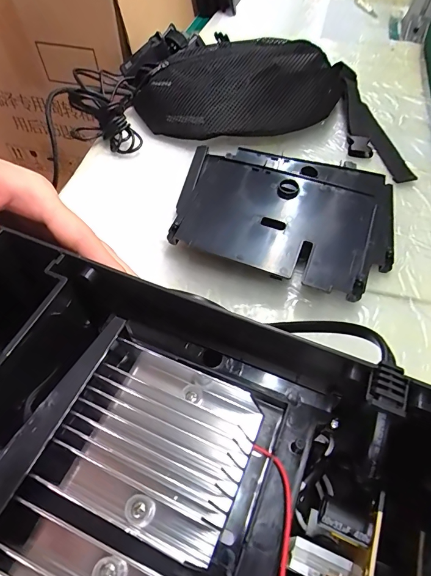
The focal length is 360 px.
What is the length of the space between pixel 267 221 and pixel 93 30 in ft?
1.521

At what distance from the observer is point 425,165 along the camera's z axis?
0.437 meters

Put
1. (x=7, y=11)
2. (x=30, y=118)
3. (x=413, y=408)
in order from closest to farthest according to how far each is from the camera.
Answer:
(x=413, y=408)
(x=7, y=11)
(x=30, y=118)

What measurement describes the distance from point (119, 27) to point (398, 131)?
43.7 centimetres

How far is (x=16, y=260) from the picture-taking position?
10.05 inches

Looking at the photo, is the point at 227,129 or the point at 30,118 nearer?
the point at 227,129

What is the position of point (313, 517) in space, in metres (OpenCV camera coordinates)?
(0.053, 0.123, 0.193)

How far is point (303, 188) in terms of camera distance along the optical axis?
1.187 feet

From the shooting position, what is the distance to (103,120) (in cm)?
44.9

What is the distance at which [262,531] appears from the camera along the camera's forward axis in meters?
0.149

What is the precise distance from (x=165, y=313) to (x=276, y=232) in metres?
0.178

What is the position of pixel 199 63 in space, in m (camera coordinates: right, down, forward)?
(-0.021, -0.290, 0.465)

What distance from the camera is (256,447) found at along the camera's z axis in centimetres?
16.5

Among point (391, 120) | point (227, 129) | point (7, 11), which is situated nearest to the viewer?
point (227, 129)

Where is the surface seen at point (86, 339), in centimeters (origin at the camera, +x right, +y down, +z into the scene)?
(-8.0, 3.2, 22.3)

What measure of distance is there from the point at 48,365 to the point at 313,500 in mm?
175

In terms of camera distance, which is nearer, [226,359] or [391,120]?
[226,359]

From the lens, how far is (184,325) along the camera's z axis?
0.186 meters

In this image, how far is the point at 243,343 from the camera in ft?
0.583

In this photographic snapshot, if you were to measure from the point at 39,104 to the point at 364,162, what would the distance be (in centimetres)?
60.1

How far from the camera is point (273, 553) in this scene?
0.472 ft

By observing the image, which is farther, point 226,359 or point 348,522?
point 226,359

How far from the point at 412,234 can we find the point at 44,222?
34.9cm
